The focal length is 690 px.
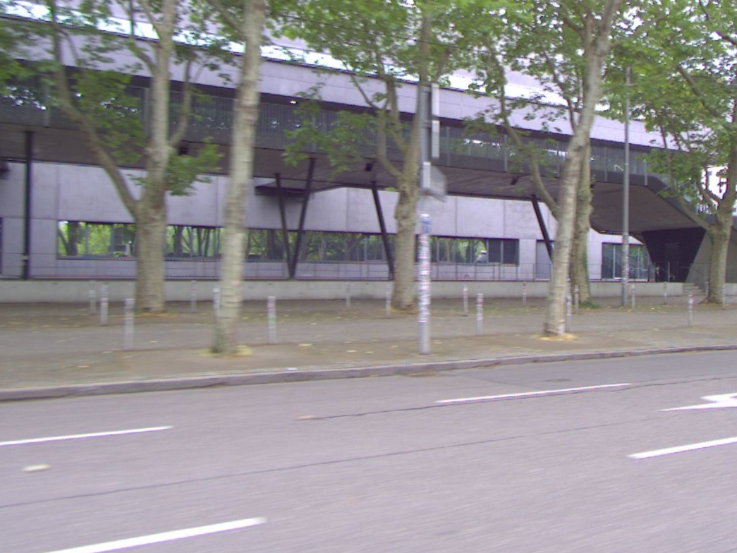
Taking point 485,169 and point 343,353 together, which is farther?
point 485,169

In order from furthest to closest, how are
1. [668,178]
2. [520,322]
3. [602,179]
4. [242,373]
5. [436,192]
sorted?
[602,179] → [668,178] → [520,322] → [436,192] → [242,373]

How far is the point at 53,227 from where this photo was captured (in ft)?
111

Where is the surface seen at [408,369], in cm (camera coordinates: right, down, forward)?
(64, 139, 1091)

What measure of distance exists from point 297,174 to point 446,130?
27.7 feet

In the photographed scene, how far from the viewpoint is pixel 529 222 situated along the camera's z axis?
4628cm

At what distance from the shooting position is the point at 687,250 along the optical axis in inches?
1542

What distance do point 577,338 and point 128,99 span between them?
1398 centimetres

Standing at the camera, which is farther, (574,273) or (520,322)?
(574,273)

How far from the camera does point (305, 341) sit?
13272 mm

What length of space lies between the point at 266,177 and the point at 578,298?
18.5 m

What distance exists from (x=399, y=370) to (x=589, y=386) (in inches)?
126

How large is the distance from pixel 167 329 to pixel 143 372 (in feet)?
16.1

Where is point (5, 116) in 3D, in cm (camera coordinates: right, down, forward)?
(-1125, -479, 2230)

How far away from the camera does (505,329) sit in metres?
15.5

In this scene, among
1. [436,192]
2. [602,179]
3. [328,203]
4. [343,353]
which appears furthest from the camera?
[328,203]

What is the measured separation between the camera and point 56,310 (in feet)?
60.3

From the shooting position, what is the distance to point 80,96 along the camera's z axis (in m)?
19.9

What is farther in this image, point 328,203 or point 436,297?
point 328,203

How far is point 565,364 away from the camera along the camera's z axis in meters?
11.1

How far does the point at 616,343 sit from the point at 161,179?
11467 mm

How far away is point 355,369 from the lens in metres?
11.0

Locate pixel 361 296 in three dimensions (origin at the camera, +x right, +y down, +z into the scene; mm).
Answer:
(-208, 708, 25916)
